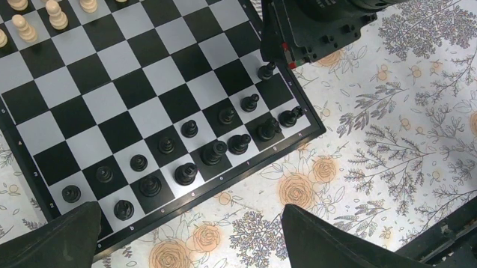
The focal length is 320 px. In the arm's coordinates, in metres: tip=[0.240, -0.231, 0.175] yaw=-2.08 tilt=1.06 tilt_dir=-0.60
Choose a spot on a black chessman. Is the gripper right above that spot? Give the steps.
Black chessman: at (123, 207)
Going straight down, the gripper lands at: (168, 219)
Error right in the picture: about -0.039 m
Error up in the picture: about 0.008 m
Picture right, in the arm's axes = (cos(yaw), sin(yaw)) = (cos(-2.08), sin(-2.08)) = (-0.487, -0.873)
Picture up, in the arm's axes = (-sin(yaw), cos(yaw)) = (0.873, -0.487)
Move = error right * picture right + error up * picture up = -0.039 * (-0.487, -0.873) + 0.008 * (0.873, -0.487) = (0.026, 0.030) m
Target = tip + move = (0.240, -0.231) + (0.026, 0.030) = (0.266, -0.201) m
Distance to move = sqrt(0.026^2 + 0.030^2) = 0.040 m
Lined up (within 0.02 m)? 0.040 >= 0.02, so no
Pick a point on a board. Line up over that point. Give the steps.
Board: at (95, 90)
Going straight down, the gripper lands at: (168, 219)
Error right in the picture: about -0.072 m
Error up in the picture: about 0.118 m
Picture right, in the arm's axes = (cos(yaw), sin(yaw)) = (cos(-2.08), sin(-2.08)) = (-0.487, -0.873)
Picture up, in the arm's axes = (-sin(yaw), cos(yaw)) = (0.873, -0.487)
Move = error right * picture right + error up * picture up = -0.072 * (-0.487, -0.873) + 0.118 * (0.873, -0.487) = (0.138, 0.005) m
Target = tip + move = (0.240, -0.231) + (0.138, 0.005) = (0.378, -0.226) m
Distance to move = sqrt(0.138^2 + 0.005^2) = 0.138 m
Lined up to begin with (within 0.02 m)? 0.138 >= 0.02, so no
